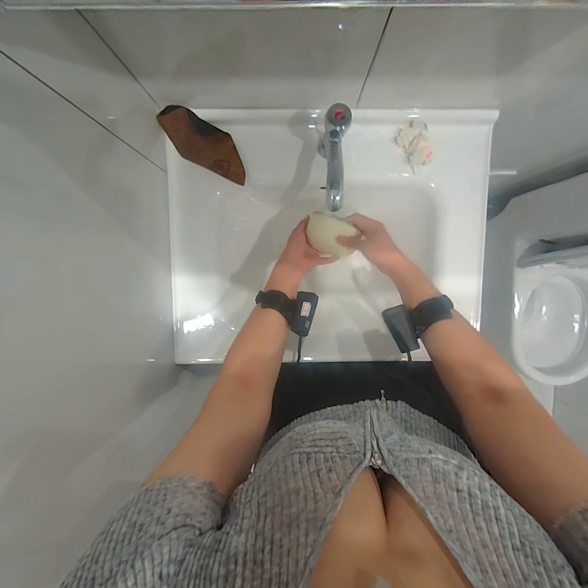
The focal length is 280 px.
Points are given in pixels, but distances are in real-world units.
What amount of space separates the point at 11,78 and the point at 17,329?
0.720ft

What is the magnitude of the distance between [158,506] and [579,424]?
6.092 feet

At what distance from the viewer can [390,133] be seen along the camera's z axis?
511mm

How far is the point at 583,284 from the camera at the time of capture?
989 millimetres

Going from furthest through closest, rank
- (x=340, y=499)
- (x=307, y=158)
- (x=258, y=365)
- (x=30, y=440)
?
(x=307, y=158) > (x=258, y=365) > (x=30, y=440) > (x=340, y=499)

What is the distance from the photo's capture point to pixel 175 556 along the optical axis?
173 millimetres

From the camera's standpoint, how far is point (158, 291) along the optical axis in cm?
49.2

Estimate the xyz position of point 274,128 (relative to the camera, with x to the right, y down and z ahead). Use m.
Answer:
(-0.036, -0.307, 0.518)

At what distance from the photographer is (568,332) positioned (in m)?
1.06

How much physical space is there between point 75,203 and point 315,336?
426mm

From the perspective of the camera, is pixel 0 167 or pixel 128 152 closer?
pixel 0 167

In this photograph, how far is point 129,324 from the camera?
0.42 meters

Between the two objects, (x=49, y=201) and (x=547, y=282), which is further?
(x=547, y=282)

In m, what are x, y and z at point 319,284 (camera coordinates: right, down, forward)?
(0.057, -0.021, 0.640)

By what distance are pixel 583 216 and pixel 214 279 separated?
3.230 feet

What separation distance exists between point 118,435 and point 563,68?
4.605 ft

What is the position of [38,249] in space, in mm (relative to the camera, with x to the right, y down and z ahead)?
(-255, -45, 278)

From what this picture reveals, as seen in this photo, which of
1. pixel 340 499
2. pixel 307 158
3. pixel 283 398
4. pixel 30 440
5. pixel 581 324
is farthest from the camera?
pixel 581 324

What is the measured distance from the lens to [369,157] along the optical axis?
52.9cm

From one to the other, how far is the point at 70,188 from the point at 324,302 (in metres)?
0.45

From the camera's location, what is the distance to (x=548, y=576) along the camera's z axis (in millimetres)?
168

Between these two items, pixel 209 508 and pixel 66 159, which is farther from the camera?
pixel 66 159

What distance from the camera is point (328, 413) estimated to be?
1.244 ft
